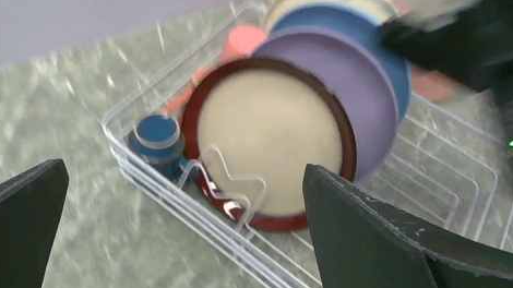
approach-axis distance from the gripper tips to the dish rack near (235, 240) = 13cm
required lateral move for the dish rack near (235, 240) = right
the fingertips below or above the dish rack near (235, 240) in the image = above
